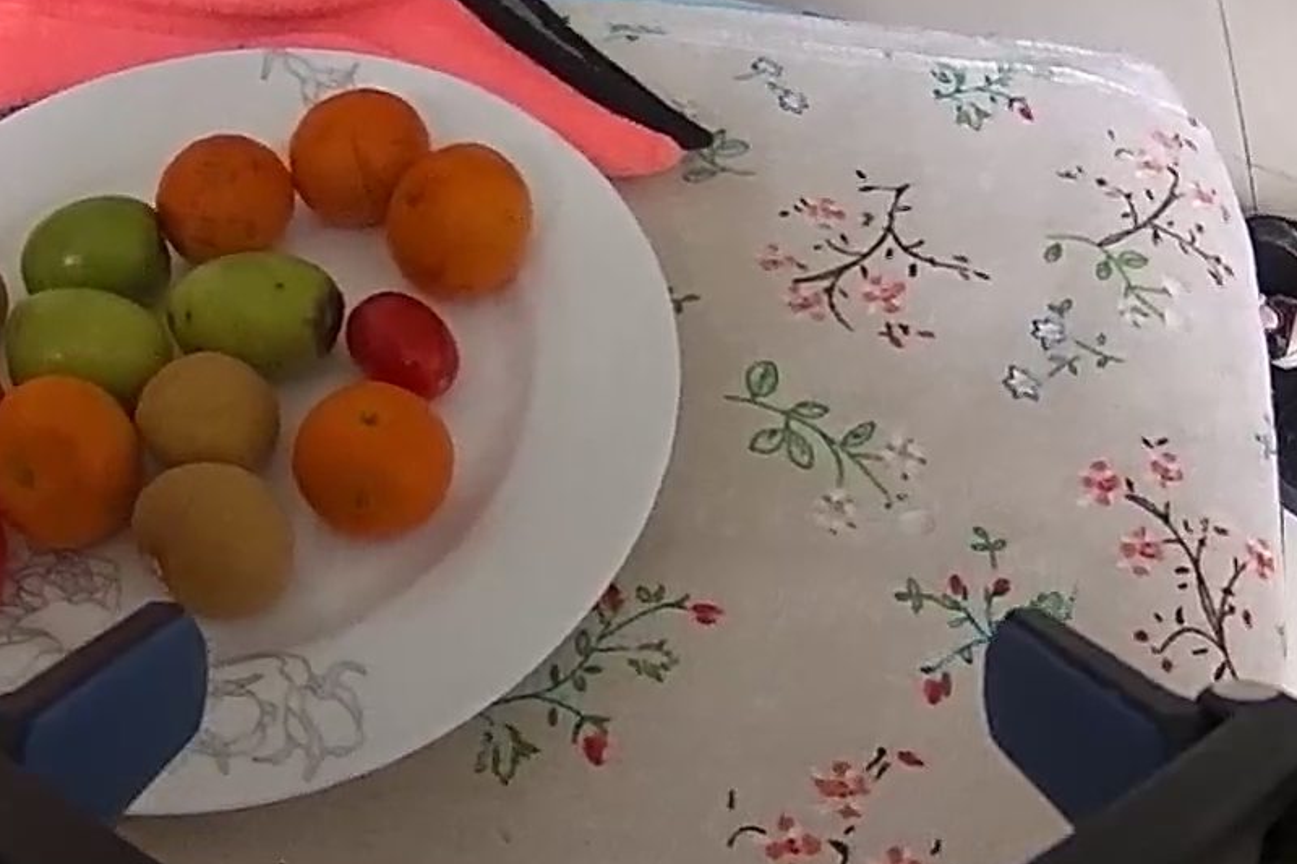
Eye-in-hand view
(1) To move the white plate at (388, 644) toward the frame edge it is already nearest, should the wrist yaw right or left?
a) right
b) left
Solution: a) right
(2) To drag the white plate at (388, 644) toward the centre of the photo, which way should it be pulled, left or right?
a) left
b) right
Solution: b) right
